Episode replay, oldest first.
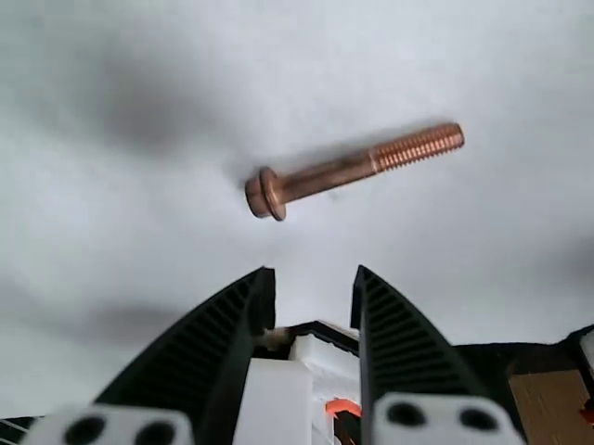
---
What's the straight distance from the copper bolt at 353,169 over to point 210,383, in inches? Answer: ~3.8 inches
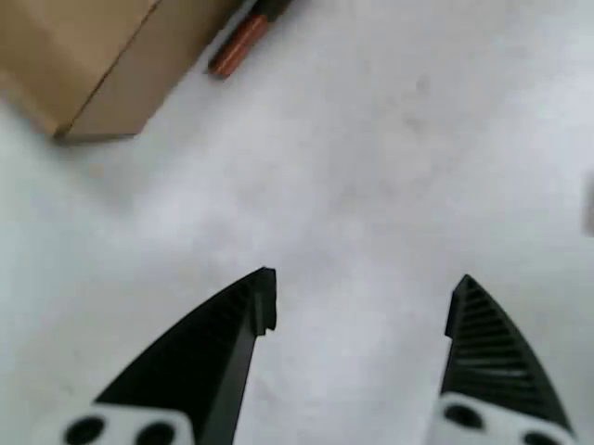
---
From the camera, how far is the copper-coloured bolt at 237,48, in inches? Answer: ~6.4 inches
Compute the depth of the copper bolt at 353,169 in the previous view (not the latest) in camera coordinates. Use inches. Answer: ~6.2 inches
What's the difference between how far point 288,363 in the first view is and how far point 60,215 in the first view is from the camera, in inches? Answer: ~2.0 inches
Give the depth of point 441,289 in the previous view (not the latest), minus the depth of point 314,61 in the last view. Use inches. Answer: 1.9 inches
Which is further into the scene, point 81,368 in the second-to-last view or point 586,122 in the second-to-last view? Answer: point 81,368 in the second-to-last view
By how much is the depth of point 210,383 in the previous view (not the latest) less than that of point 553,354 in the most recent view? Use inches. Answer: 3.7 inches
